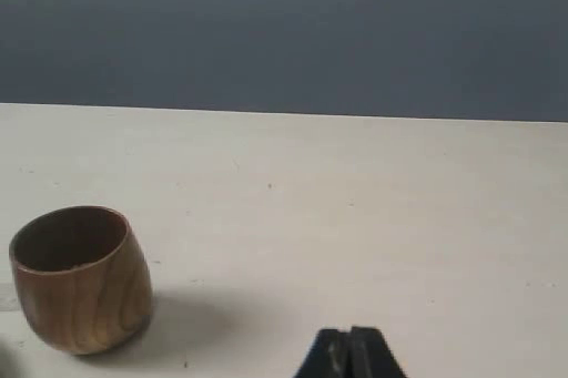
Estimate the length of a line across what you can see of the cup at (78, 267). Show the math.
Actual size ≈ 9.3 cm
Edges: (59, 210), (105, 349)
Size in the image = √((105 - 59)² + (349 - 210)²) = 146 px
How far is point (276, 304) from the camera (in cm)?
40.0
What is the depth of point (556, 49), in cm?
90.7
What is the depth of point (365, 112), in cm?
95.0
